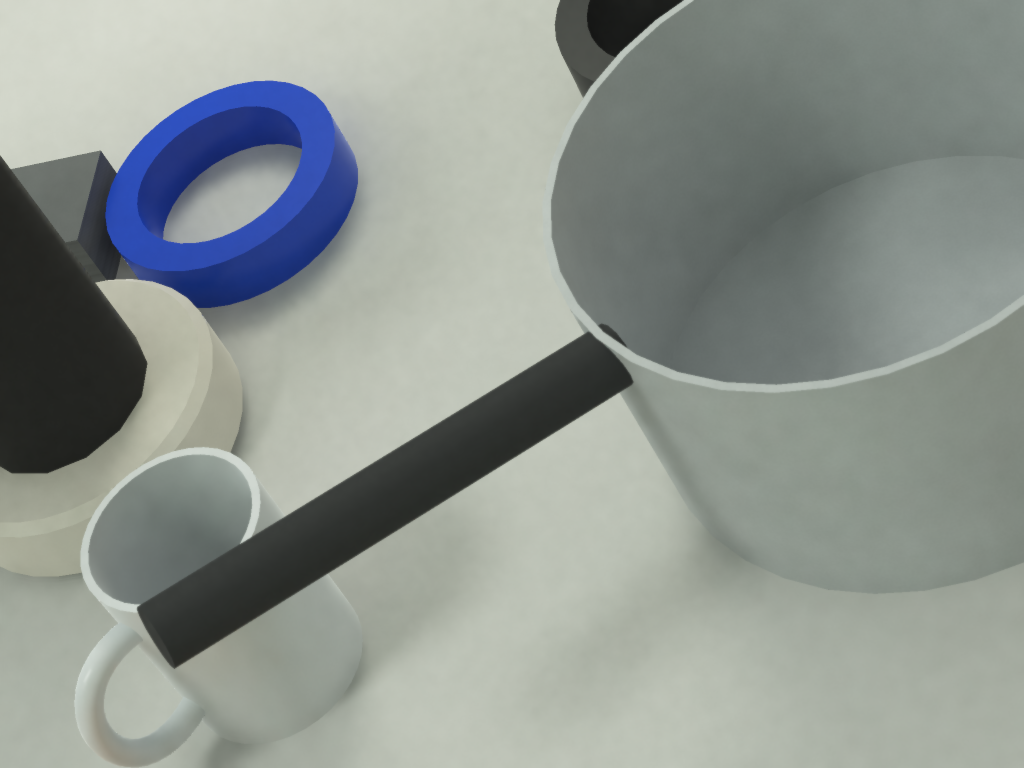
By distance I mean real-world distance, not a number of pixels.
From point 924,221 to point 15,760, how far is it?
38.8 centimetres

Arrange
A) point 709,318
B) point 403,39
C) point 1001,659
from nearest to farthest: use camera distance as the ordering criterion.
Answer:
point 1001,659
point 709,318
point 403,39

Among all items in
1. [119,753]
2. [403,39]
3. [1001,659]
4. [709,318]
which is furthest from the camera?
[403,39]

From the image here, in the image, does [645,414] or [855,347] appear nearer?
[645,414]

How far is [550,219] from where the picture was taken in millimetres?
861

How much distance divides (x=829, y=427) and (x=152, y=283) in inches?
13.93

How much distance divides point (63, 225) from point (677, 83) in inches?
11.87

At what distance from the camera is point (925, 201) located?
95.8 centimetres

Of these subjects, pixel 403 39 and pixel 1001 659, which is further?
pixel 403 39

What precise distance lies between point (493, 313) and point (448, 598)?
13.2 centimetres

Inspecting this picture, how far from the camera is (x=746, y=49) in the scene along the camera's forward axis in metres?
0.924

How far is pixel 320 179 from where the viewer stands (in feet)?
3.474

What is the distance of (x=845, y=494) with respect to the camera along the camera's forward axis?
818 millimetres

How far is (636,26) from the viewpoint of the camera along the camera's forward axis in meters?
1.060

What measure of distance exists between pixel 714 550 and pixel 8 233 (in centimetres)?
27.5

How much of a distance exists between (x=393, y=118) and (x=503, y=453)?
0.328 m

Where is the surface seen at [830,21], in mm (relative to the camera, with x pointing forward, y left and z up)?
(922, -113, 129)

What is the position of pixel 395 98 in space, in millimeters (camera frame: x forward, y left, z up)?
(1111, 50, 122)

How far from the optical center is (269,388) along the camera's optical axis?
1029 mm

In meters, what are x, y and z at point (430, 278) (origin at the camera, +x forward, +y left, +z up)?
(1.035, 0.032, 0.042)

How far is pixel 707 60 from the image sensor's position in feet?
3.020

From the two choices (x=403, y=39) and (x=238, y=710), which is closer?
(x=238, y=710)

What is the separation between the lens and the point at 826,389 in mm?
774
